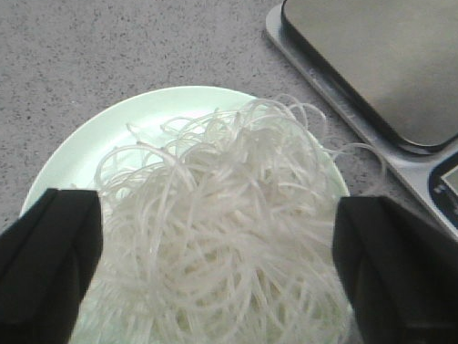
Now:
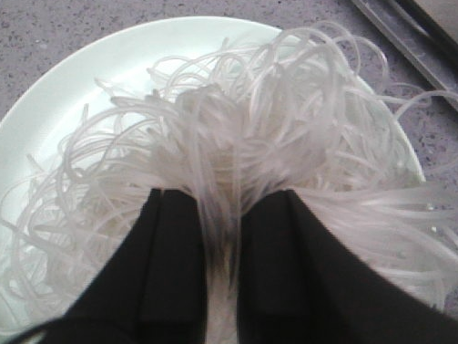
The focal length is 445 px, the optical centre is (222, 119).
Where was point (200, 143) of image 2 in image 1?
[193, 166]
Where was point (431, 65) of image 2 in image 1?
[358, 123]
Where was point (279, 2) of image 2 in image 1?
[253, 75]
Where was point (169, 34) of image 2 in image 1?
[172, 98]
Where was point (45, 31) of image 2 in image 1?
[79, 94]
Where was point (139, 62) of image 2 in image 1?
[150, 118]
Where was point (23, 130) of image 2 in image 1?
[64, 166]
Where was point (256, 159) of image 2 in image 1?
[227, 176]
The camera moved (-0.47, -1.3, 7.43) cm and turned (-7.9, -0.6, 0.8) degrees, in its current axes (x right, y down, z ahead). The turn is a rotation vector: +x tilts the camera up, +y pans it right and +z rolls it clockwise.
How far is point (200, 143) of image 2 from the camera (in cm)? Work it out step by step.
Match in image 1: (193, 166)
Lens distortion: small
Without the rotation = (193, 166) rotated by (7.9, 0.6, -0.8) degrees = (198, 105)
Parallax in y = 105 - 143 = -38 px
Pixels from centre = 105 - 119 = -14 px
Depth = (focal length * move down - pixels from centre * move ahead) / parallax = (445 * (-1.3) - (-14) * 7.43) / (-38) = (-578.5 - (-104.02)) / (-38) = -474.48 / (-38) = 12.5 cm
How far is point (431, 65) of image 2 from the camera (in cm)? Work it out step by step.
Match in image 1: (358, 123)
Lens distortion: small
Without the rotation = (358, 123) rotated by (7.9, 0.6, -0.8) degrees = (364, 59)
Parallax in x = 364 - 431 = -67 px
Pixels from centre = 364 - 222 = 142 px
Depth = (focal length * move right - pixels from centre * move ahead) / parallax = (445 * (-0.47) - 142 * 7.43) / (-67) = (-209.15 - 1055.06) / (-67) = -1264.21 / (-67) = 18.9 cm
